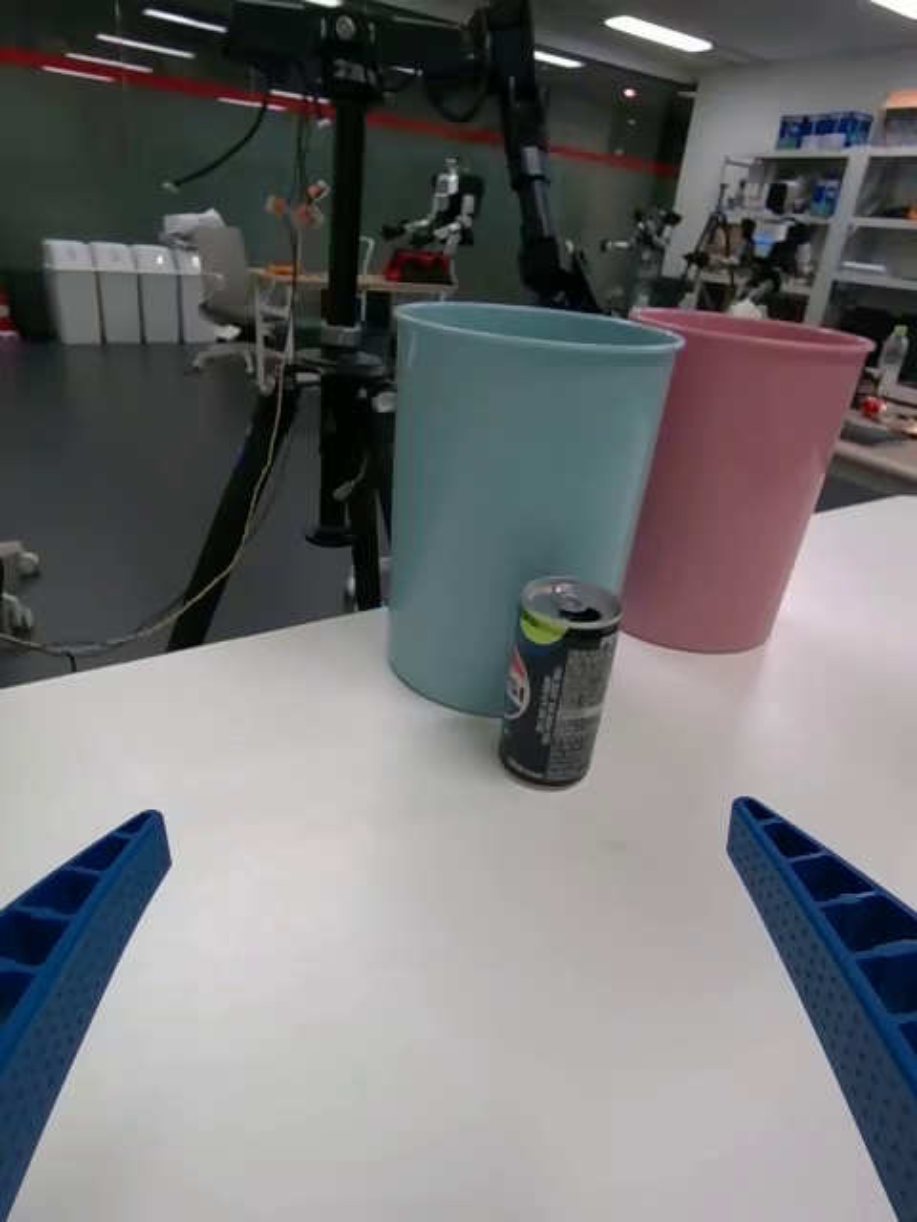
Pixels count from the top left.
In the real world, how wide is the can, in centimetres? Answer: Roughly 5.0 centimetres.
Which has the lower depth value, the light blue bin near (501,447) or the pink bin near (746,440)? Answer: The light blue bin.
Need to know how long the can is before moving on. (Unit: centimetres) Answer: Roughly 11.3 centimetres.
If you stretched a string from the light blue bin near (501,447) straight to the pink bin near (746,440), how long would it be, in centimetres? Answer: Roughly 19.1 centimetres.
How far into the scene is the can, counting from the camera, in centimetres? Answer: Roughly 36.4 centimetres.
